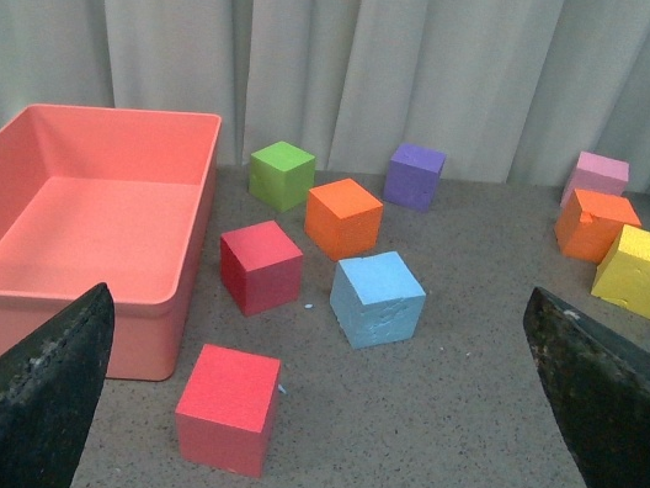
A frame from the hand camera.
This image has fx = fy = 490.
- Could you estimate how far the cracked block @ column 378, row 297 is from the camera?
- 42.4 cm
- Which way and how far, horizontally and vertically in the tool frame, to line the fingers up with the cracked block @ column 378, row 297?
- right: 8.4 cm, down: 20.8 cm
